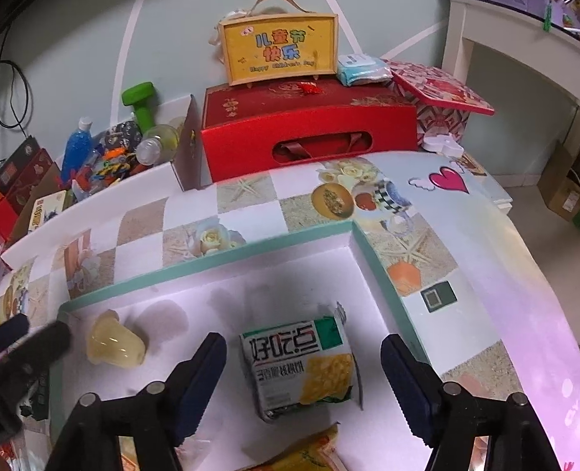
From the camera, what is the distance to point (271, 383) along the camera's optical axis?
0.409 ft

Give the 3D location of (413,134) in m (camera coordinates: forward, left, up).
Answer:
(0.368, -0.201, 0.174)

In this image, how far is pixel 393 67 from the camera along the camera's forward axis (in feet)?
1.30

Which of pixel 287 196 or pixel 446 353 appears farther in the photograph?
pixel 287 196

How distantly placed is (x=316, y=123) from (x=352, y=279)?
24.2 cm

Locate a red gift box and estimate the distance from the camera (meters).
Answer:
(309, 131), 0.342 meters

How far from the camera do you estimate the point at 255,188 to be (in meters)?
0.27

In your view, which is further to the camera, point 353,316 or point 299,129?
point 299,129

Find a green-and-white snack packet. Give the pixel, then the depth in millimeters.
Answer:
(301, 369), 128 millimeters

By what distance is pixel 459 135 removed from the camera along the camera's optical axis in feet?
1.50

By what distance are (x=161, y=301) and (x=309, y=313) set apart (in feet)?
0.41

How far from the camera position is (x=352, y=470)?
0.338 feet

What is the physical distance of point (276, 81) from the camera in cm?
43.1

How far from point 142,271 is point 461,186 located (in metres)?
0.36

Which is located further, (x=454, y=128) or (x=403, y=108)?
(x=454, y=128)

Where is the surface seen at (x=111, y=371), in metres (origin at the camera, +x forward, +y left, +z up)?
(0.156, 0.154, -0.108)

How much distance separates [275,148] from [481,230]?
10.97 inches

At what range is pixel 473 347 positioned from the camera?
13.2cm

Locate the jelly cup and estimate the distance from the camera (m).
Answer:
[114, 344], 0.143 m

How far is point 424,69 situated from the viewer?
0.41m
